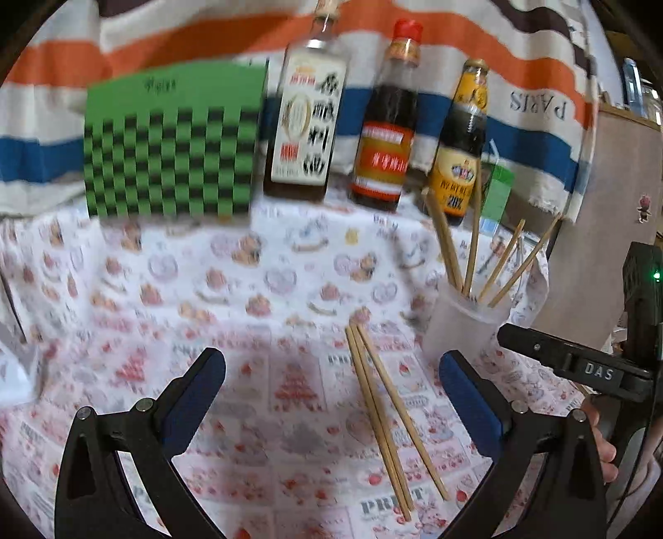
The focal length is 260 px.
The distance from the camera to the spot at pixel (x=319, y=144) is 235 mm.
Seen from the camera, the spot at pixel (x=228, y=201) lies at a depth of 198 mm.
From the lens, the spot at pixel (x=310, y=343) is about 292 mm away.
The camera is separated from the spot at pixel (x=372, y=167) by 266 mm.
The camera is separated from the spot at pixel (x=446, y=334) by 266 mm.
